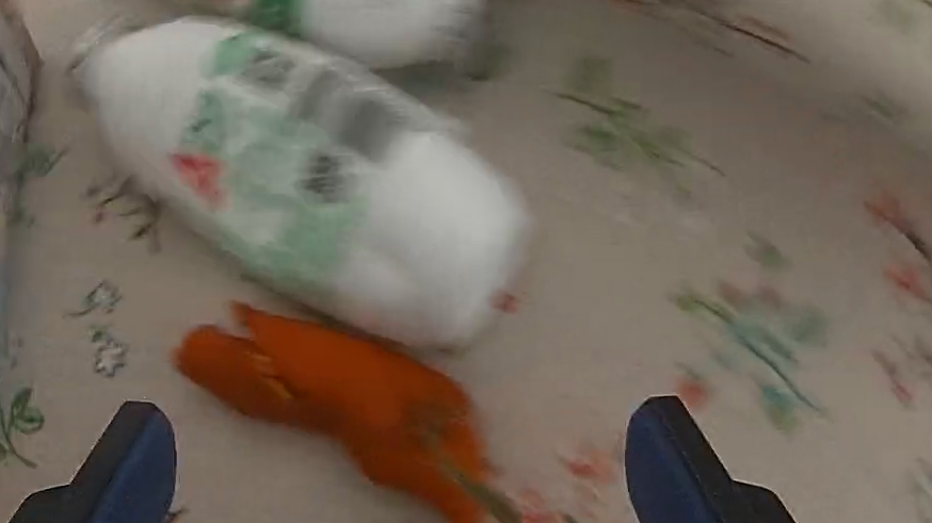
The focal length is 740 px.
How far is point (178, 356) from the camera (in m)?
0.156
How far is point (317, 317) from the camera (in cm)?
16.2
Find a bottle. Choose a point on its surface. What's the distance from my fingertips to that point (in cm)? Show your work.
Where the fingertips would meet: at (413, 391), depth ~ 12.9 cm
Bottle: at (347, 196), depth ~ 14.5 cm
Forward = object depth - fingertip depth = 14.5 - 12.9 = 1.6 cm
Right of the fingertips ~ -1.3 cm
Down from the fingertips ~ -3.5 cm
Total distance = sqrt(forward**2 + right**2 + down**2) = sqrt(1.6**2 + (-1.3)**2 + (-3.5)**2) = 4.1 cm
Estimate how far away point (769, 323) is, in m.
0.145
